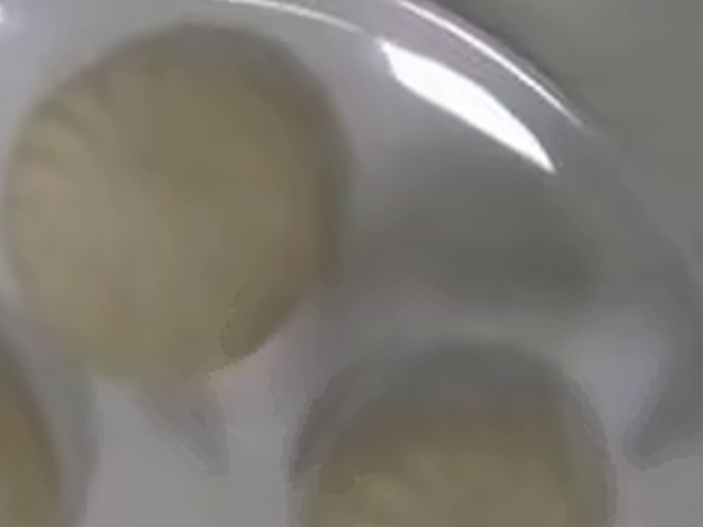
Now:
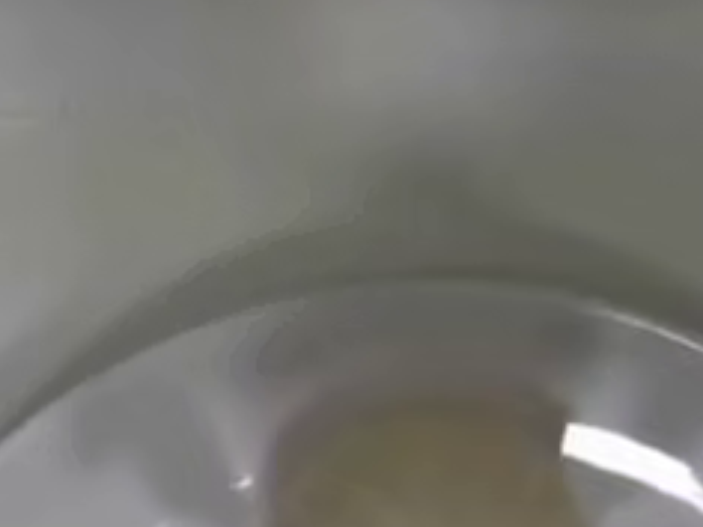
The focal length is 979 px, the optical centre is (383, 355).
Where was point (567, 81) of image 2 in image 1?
out of view
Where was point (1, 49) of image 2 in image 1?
out of view
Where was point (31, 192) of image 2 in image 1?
out of view
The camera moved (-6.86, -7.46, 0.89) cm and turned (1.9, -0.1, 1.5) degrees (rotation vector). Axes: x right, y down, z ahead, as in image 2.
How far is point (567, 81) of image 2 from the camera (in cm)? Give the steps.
Match in image 1: out of view, so can't triangulate
Depth ≈ 26.3 cm
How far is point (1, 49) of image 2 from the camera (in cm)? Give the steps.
Match in image 1: out of view, so can't triangulate
Depth ≈ 24.7 cm
